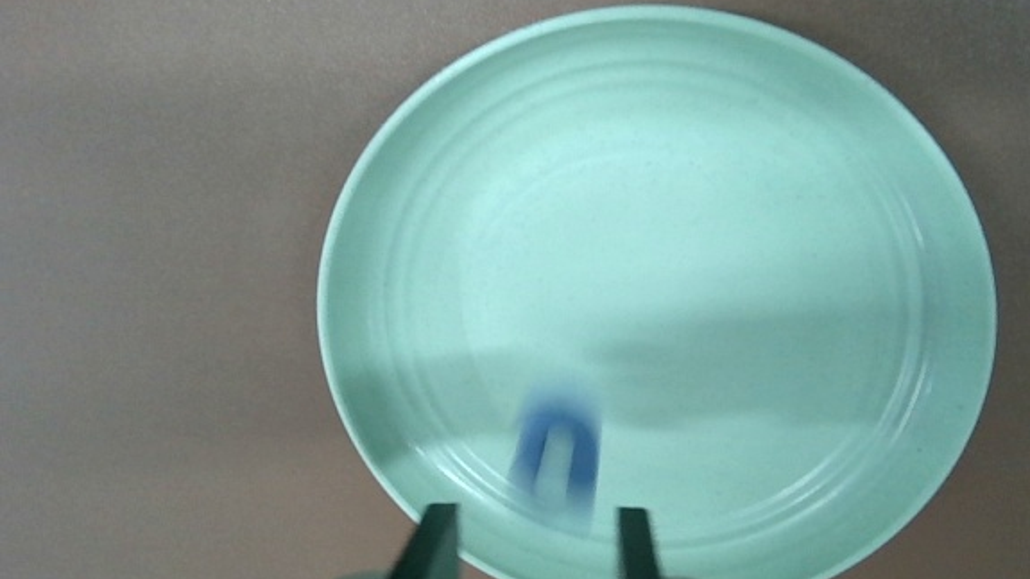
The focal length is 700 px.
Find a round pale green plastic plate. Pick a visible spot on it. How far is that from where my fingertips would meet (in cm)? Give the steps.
Where the fingertips would meet: pixel (535, 566), depth ≈ 16.4 cm
Round pale green plastic plate: pixel (658, 210), depth ≈ 21.1 cm
Forward = object depth - fingertip depth = 21.1 - 16.4 = 4.7 cm
Right of the fingertips ≈ 3.4 cm
Down from the fingertips ≈ -9.0 cm
Straight-line distance = √(forward² + right² + down²) = √(4.7² + 3.4² + (-9.0)²) = 10.7 cm
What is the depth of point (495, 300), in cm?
23.0
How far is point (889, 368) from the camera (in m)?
0.215
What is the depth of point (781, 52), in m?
0.174
